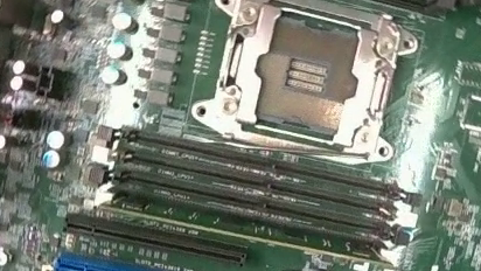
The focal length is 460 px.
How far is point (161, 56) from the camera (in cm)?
22.0
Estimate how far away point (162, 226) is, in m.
0.233
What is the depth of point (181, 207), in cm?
23.1
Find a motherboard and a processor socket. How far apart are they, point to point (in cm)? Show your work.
Motherboard: at (255, 83), depth ≈ 22.5 cm
Processor socket: at (306, 69), depth ≈ 23.0 cm
Offset across the image ≈ 2.7 cm
Depth offset = 23.0 − 22.5 = 0.5 cm
Distance = √(offset across the image² + depth offset²) = √(2.7² + 0.5²) = 2.7 cm
